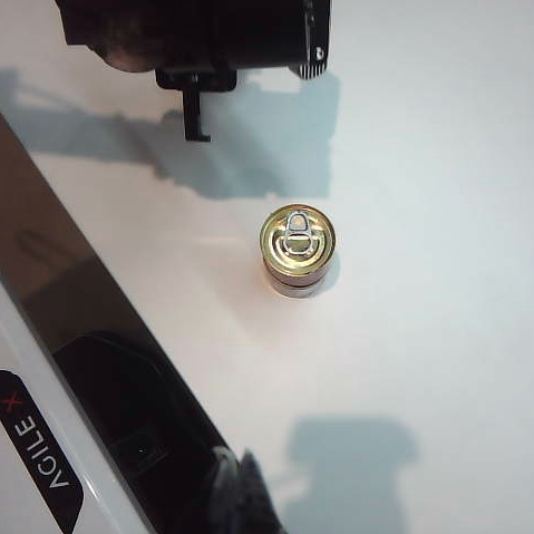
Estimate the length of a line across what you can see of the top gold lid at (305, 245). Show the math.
Physical size ≈ 5.4 cm
Edges: (262, 256), (335, 238)
Size in pixels = √((335 - 262)² + (256 - 238)²) = 75 px
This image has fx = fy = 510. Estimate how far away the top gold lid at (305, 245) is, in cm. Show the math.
Depth = focal length × physical size / size in pixels = 510 × 5.4 / 75 = 36.7 cm
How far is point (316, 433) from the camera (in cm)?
39.1
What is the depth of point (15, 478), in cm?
37.8
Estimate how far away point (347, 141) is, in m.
0.46
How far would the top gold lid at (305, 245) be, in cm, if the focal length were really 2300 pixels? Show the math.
Depth = focal length × physical size / size in pixels = 2300 × 5.4 / 75 = 165.6 cm
